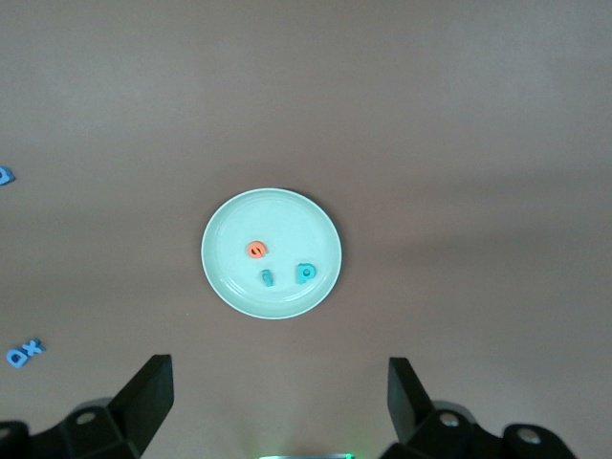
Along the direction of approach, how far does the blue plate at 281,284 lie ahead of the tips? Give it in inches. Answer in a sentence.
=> The along-axis distance from the fingertips to the blue plate at 281,284 works out to 15.4 inches.
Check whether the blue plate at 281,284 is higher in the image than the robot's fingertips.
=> Yes.
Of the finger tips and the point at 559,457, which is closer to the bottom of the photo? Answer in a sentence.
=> The point at 559,457 is closer to the bottom edge than the finger tips.
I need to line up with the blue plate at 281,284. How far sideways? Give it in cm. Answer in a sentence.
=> The lateral move that lines the hand up with the blue plate at 281,284 is 2.6 centimetres to the left.
